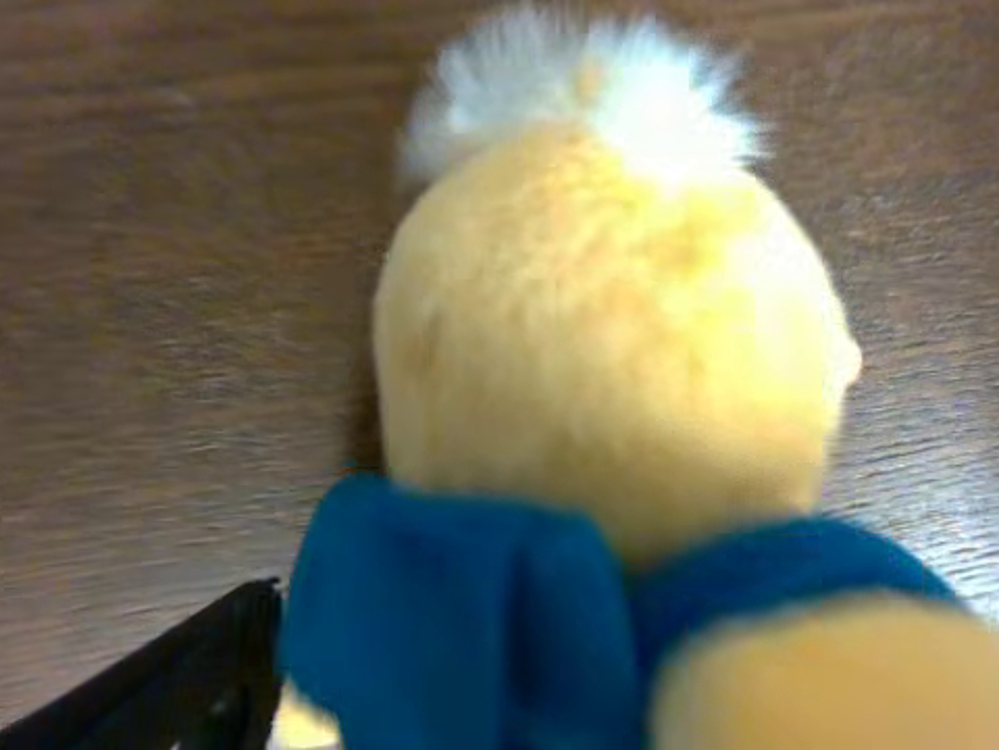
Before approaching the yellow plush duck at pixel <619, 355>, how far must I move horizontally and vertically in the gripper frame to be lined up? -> 0.9 centimeters to the right / 3.6 centimeters up.
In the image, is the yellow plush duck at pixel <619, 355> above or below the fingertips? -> Above.
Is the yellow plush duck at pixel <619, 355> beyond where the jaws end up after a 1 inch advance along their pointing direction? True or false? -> False.
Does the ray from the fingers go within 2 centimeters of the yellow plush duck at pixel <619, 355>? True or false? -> False.
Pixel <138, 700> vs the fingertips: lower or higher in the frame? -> Lower.
